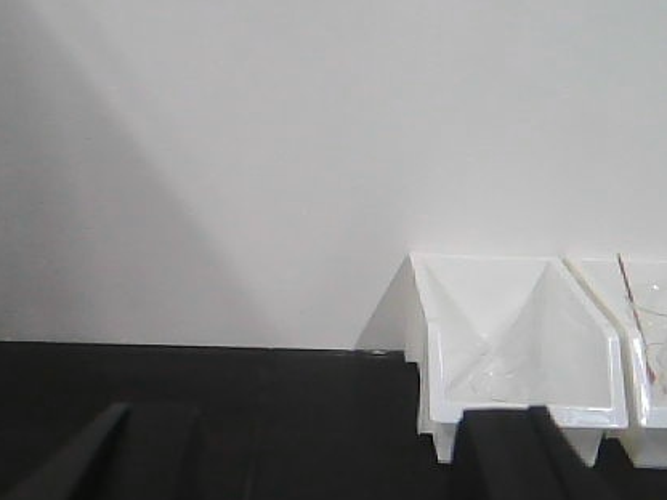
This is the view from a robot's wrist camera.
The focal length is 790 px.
The picture puts point x=505, y=217 at a depth of 81 cm.
From the camera's viewpoint, the closer of point x=384, y=481 and point x=329, y=137 is point x=384, y=481.
Going straight from point x=252, y=44 to point x=510, y=5 covers 24 cm.
The depth at point x=252, y=44 is 75 cm.
The depth of point x=645, y=289 is 82 cm.
Relative to the camera, point x=510, y=5 sits at a depth of 74 cm.
